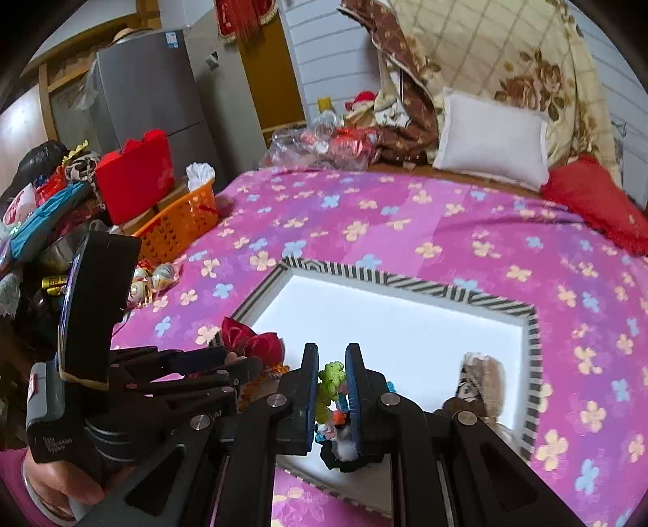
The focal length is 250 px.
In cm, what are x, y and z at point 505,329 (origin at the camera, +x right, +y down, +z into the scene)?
(20.2, 4.7, 22.6)

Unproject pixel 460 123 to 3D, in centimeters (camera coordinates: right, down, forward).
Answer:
(46.1, -56.4, 62.6)

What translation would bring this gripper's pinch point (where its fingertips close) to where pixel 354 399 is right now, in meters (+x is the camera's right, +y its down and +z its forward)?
(0.009, 0.005, -0.044)

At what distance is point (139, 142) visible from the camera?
34.9 centimetres

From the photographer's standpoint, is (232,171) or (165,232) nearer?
(165,232)

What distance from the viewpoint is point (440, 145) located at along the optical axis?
2.247ft

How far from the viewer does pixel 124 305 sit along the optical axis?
8.1 cm

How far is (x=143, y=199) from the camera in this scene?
42.6 cm

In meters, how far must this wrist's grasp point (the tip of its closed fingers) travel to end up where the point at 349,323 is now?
0.157

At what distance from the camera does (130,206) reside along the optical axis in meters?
0.407

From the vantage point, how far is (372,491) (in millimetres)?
150

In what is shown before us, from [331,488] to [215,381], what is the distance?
13.3 centimetres

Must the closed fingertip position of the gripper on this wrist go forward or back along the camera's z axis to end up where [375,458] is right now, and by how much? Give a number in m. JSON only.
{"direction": "forward", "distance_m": 0.035}

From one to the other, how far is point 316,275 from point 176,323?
237mm

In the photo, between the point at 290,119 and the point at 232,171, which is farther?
the point at 232,171

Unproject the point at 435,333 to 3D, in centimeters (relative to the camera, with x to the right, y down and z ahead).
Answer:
(11.8, 4.8, 24.9)

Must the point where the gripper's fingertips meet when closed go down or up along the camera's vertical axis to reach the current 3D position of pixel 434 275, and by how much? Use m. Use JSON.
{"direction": "up", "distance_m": 0.053}

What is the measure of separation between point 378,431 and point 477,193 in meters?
0.568

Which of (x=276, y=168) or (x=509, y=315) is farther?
(x=276, y=168)

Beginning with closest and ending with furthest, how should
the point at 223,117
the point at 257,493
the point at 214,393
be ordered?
the point at 257,493
the point at 214,393
the point at 223,117

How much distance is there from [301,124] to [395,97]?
527mm

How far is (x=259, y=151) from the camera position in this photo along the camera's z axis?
135.4 centimetres

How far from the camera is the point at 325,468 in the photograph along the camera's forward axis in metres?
0.173

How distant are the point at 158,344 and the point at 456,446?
40.2 centimetres

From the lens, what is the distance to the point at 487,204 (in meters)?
0.405

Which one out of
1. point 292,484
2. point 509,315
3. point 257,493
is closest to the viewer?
point 257,493

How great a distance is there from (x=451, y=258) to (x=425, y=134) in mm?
603
